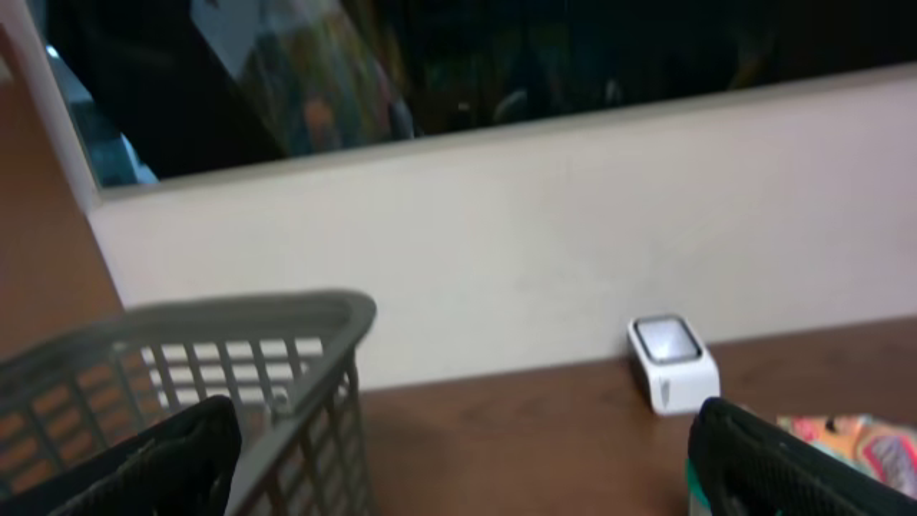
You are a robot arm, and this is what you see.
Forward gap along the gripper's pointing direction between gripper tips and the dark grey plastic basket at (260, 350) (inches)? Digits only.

10.4

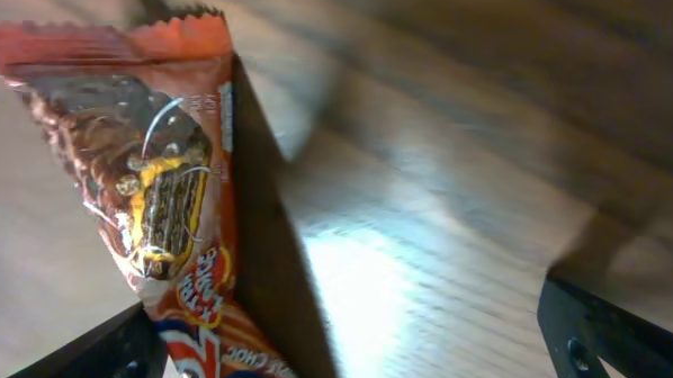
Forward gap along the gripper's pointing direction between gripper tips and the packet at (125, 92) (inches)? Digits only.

0.3

